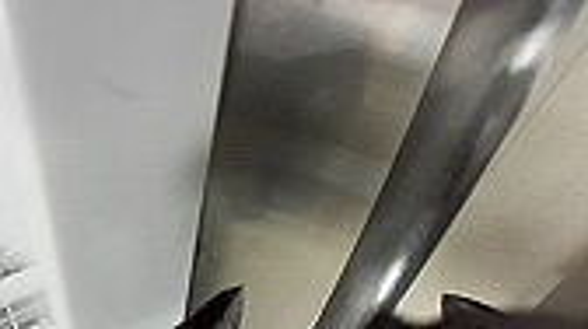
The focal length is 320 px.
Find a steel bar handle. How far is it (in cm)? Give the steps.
Pixel: (439, 159)
Edges: (406, 138), (475, 179)
Apparent size = √((475 − 406)² + (179 − 138)²) = 80 px
Physical size ≈ 3.5 cm
Distance = focal length × physical size / apparent size = 320 × 3.5 / 80 = 14.0 cm
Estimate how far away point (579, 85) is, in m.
0.620
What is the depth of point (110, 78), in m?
0.076
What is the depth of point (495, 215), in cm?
77.7
